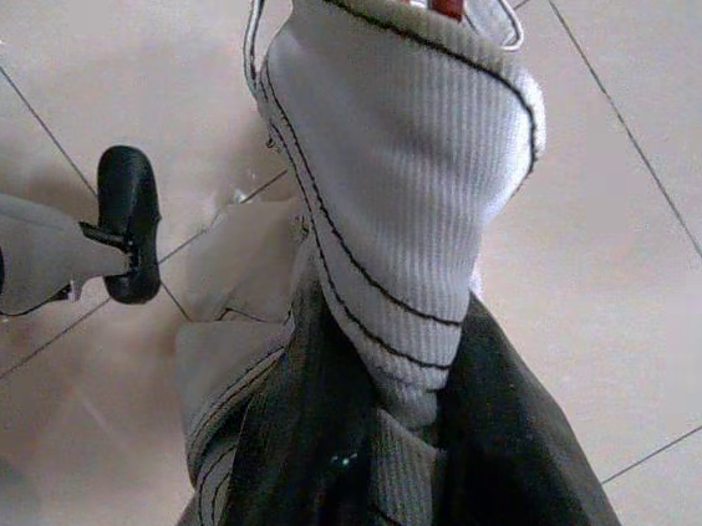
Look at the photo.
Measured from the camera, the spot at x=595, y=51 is 22.9 inches away.
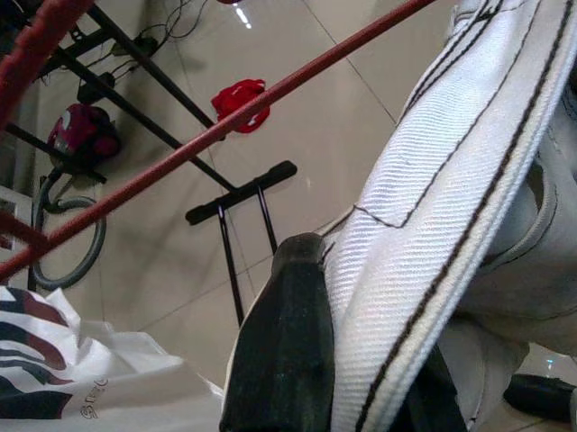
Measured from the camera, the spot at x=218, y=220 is 41.6 inches away.
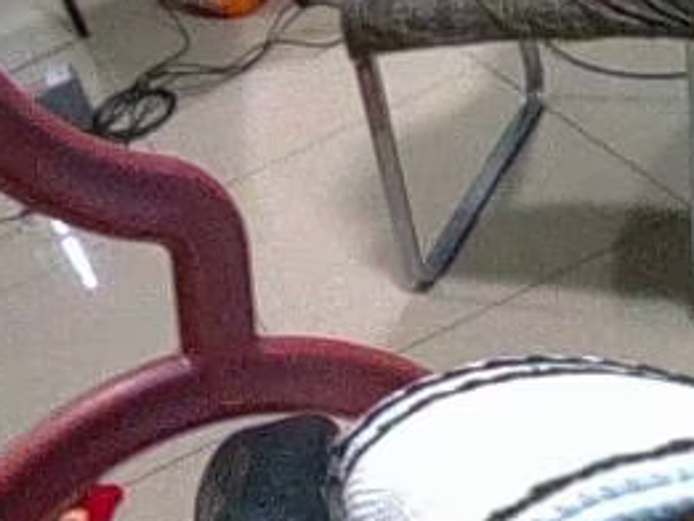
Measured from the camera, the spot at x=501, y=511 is 2.4 inches away.
